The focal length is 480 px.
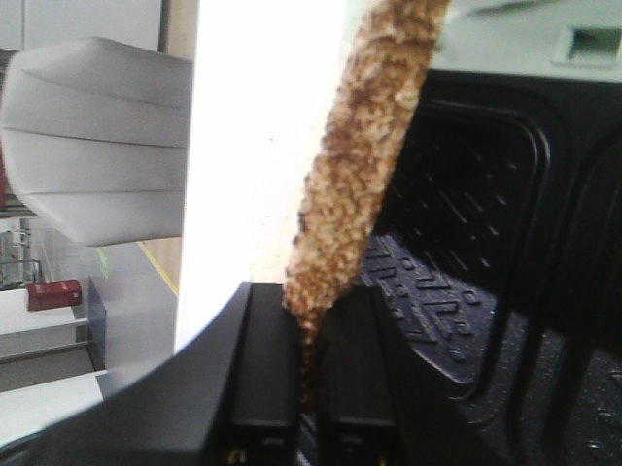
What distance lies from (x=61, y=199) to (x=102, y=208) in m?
0.09

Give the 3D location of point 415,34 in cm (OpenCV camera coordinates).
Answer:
(1.9, -3.3, 9.0)

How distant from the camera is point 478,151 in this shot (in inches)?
6.81

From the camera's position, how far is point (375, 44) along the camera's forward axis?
9.1 cm

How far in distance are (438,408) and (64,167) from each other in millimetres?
1260

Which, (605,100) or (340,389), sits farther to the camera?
(605,100)

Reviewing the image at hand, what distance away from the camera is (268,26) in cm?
40.7

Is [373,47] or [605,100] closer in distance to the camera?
[373,47]

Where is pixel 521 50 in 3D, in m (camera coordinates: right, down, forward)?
(0.068, -0.052, 0.157)

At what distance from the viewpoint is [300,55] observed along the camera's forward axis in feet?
1.19

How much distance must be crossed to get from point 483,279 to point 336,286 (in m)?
0.09

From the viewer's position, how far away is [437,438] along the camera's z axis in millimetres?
68

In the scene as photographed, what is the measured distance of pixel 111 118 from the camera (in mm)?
1168

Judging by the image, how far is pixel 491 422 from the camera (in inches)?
6.79

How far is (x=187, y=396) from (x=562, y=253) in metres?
0.13

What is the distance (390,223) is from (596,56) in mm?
101

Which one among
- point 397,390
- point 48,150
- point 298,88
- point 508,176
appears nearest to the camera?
point 397,390

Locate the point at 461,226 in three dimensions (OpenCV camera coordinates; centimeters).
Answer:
(5.7, 0.6, 18.1)

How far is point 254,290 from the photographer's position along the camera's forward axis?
0.356 ft

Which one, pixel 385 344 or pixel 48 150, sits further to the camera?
pixel 48 150

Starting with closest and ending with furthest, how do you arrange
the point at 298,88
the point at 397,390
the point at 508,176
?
the point at 397,390
the point at 508,176
the point at 298,88

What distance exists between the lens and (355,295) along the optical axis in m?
0.11

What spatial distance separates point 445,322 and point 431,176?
0.06 meters
